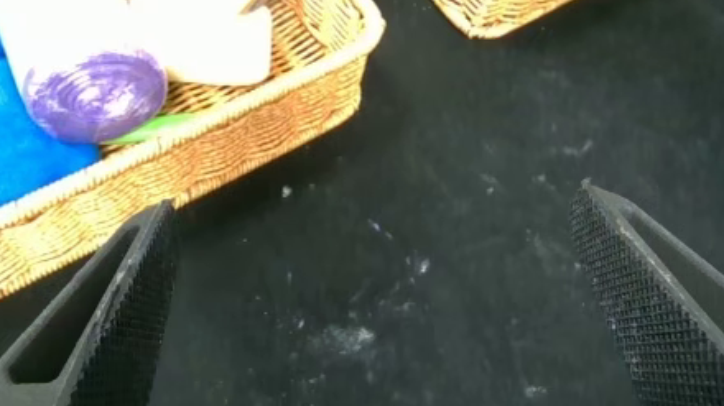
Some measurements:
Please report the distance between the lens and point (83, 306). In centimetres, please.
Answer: roughly 9 centimetres
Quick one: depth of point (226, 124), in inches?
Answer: roughly 10 inches
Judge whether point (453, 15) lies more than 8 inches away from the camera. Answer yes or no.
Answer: yes
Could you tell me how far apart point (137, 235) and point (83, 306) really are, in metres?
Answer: roughly 0.02 metres
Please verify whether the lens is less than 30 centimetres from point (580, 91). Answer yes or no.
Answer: no
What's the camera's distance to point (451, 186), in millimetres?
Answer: roughly 329 millimetres
